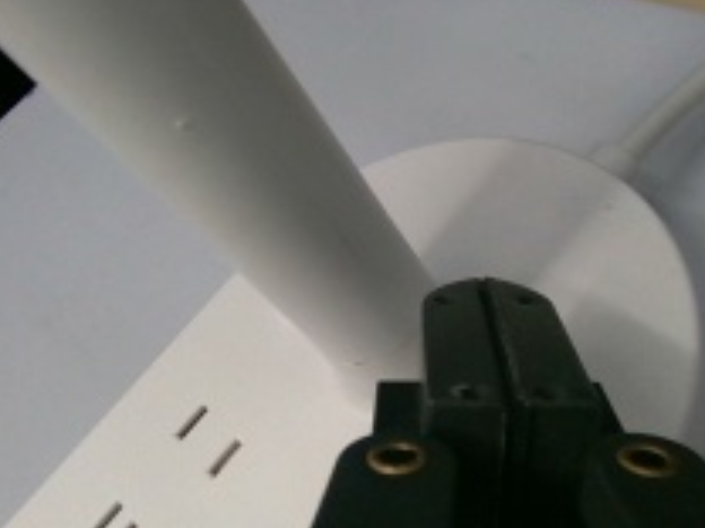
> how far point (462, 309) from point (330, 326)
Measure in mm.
Approximately 27 mm.
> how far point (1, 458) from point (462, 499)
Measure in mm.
Approximately 182 mm.
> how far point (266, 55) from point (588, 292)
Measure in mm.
Approximately 71 mm.
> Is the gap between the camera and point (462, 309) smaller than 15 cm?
yes
